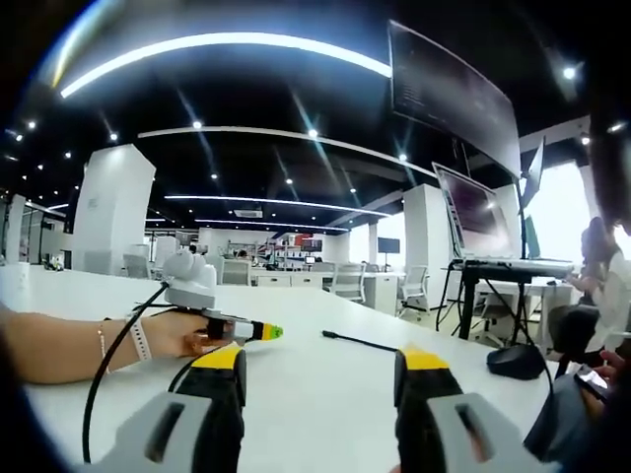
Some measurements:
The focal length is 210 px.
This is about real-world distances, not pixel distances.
Query: Distance from the spot at pixel (282,424) to the spot at pixel (388,182)?
Result: 16.2 feet
Query: Distance from the spot at pixel (471,271) to the spot at pixel (181,111)?
Result: 11.3 feet
Query: Distance from the spot at pixel (325,192) to the spot at pixel (147,179)?
Result: 13.6 feet
Query: Could you estimate how much farther the spot at pixel (388,182) is from the camera than the spot at pixel (181,111)?
Result: 8.1 feet
Query: Check: the spot at pixel (325,192) nearer than 36 feet to camera? Answer yes or no.
Result: yes
